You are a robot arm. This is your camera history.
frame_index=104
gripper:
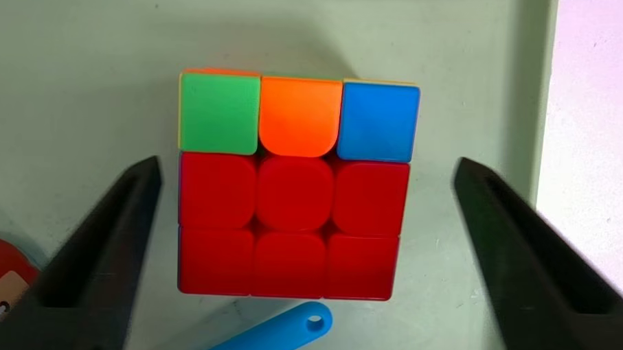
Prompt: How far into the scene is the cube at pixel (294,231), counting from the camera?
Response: roughly 10.6 centimetres

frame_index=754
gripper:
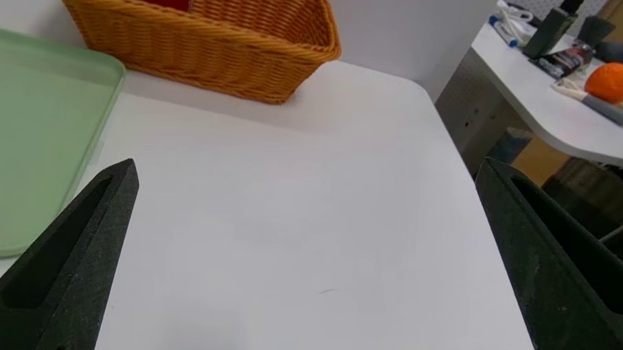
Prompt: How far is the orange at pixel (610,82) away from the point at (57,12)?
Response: roughly 91.1 centimetres

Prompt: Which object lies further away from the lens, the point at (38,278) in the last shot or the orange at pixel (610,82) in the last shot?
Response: the orange at pixel (610,82) in the last shot

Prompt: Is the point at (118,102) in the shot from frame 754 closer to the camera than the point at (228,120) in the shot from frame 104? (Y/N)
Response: N

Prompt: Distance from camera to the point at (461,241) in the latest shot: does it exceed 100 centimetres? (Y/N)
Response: N

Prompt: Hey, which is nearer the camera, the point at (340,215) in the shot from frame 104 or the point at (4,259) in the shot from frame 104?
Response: the point at (340,215) in the shot from frame 104

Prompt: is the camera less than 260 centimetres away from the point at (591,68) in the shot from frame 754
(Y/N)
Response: Y

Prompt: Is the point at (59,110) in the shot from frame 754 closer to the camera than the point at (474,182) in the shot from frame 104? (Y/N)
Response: N

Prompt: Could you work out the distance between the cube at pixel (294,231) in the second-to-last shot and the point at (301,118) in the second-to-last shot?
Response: roughly 2.7 centimetres

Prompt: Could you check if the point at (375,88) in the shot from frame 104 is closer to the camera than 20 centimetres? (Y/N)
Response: Y

